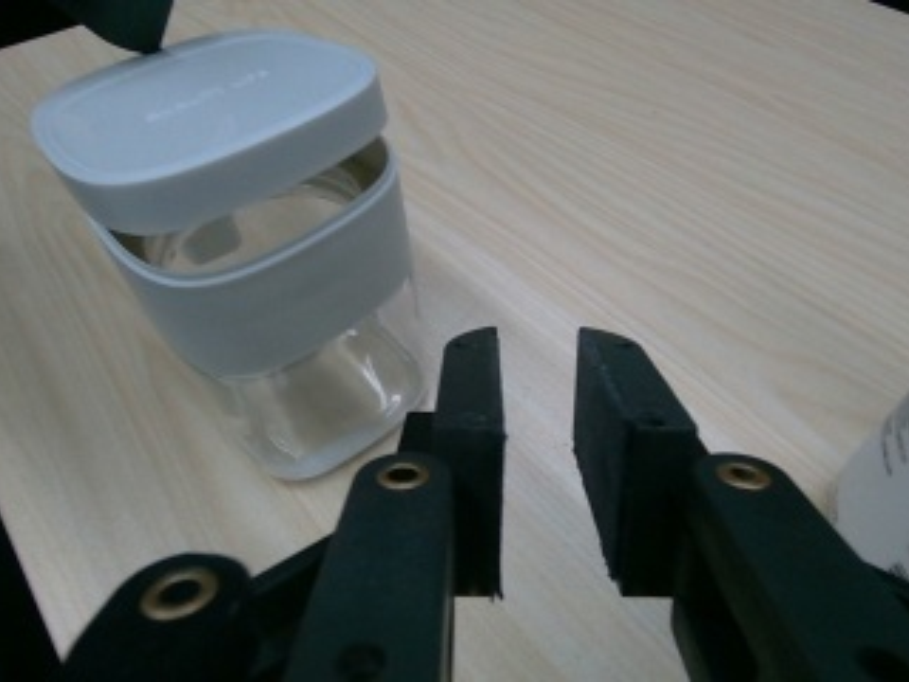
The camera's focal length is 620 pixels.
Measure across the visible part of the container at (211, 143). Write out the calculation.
True span ≈ 7.0 cm
Edges: (146, 308), (392, 160)
Apparent span = √((392 - 146)² + (308 - 160)²) = 287 px
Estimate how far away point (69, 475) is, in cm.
21.7
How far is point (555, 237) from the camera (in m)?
0.29
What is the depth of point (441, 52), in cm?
40.3
